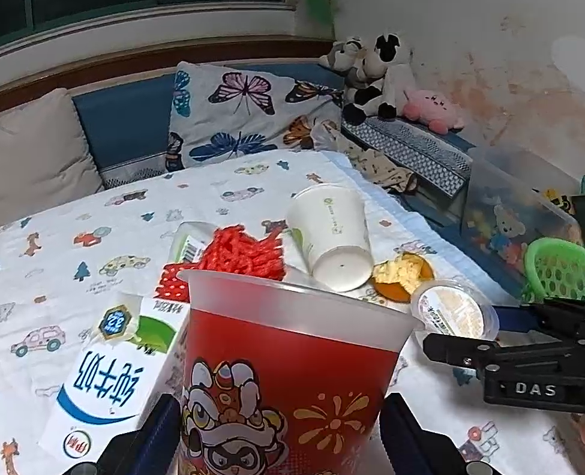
**Question:** Tell me how far into the scene point [380, 247] sits, measured from the camera. [centimeters] Roughly is fine. Just the number.
**Answer:** 37

**Question:** Which is at less depth: point [558, 174] or point [162, 167]?
**Answer:** point [558, 174]

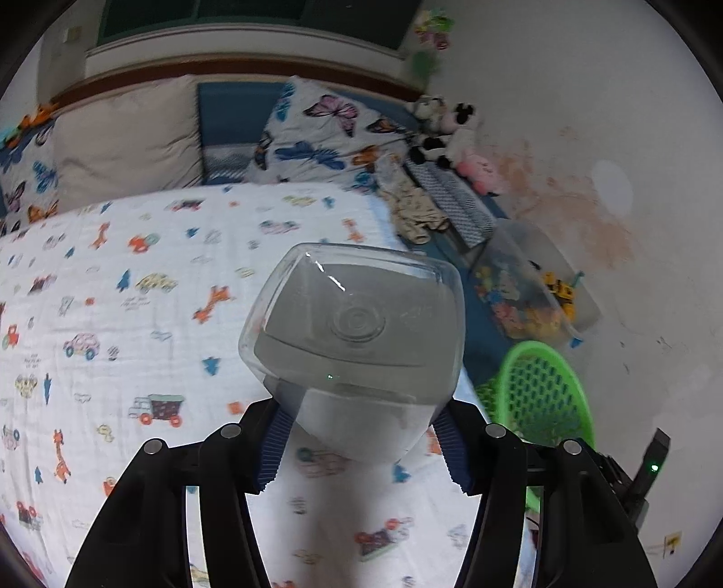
**Question:** Tell me how far into the scene point [324, 387] sits, measured from the camera. [centimeters] Roughly is fine. Just the number.
**Answer:** 7

**Question:** Which is at less depth: point [338, 217] or point [535, 101]?
**Answer:** point [338, 217]

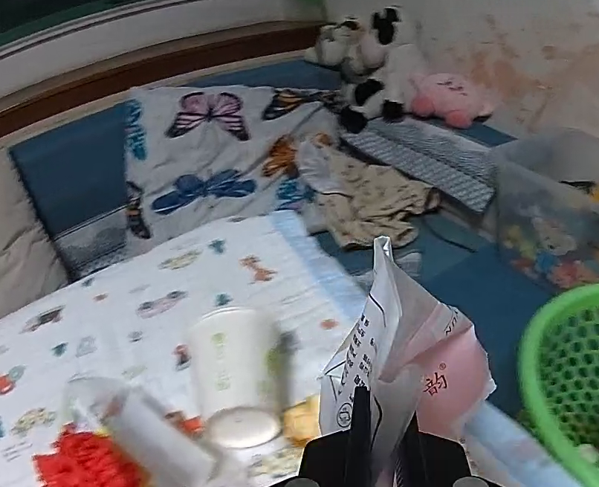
**Question:** Tell me how far into the scene point [89, 282] sits, measured from the camera. [centimeters] Roughly is fine. Just the number.
**Answer:** 51

**Question:** Which is at less depth: point [145, 155] or point [475, 429]?
**Answer:** point [475, 429]

